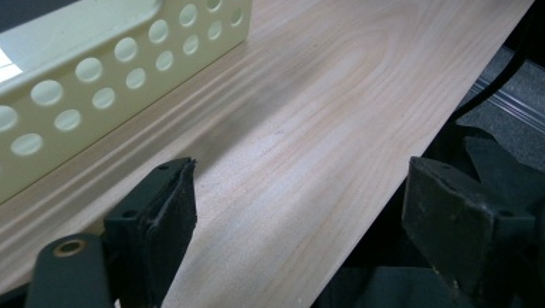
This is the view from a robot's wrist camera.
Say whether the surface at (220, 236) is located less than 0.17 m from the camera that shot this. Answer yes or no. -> Yes
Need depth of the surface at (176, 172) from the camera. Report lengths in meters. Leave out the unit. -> 0.087
